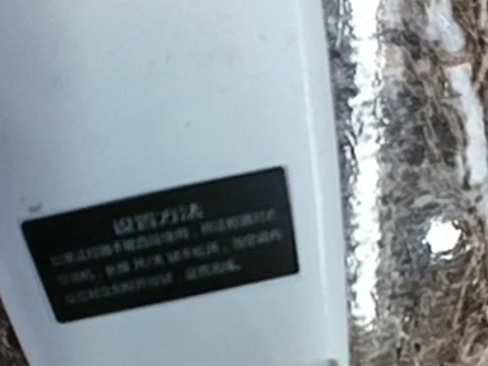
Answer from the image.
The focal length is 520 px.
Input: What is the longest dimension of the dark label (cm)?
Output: 4
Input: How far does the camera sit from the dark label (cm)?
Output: 7
